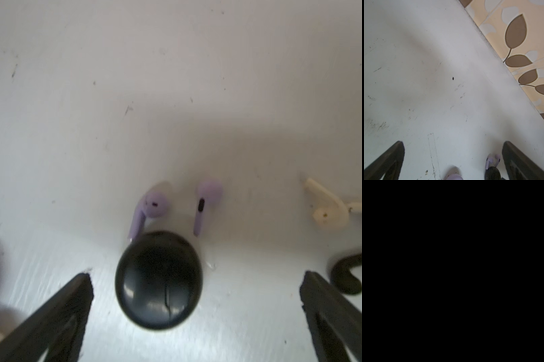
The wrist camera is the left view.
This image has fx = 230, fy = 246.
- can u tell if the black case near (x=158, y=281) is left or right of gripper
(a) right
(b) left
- (b) left
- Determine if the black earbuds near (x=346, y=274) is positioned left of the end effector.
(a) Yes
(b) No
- (b) No
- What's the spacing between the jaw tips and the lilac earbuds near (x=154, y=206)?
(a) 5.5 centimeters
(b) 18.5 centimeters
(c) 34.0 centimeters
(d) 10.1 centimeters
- (a) 5.5 centimeters
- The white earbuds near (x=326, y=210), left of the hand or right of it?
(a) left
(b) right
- (b) right
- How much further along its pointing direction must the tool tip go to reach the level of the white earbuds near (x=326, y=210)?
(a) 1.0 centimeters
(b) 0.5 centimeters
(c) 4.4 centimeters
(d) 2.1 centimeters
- (c) 4.4 centimeters
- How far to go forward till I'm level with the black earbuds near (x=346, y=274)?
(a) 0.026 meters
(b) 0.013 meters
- (a) 0.026 meters
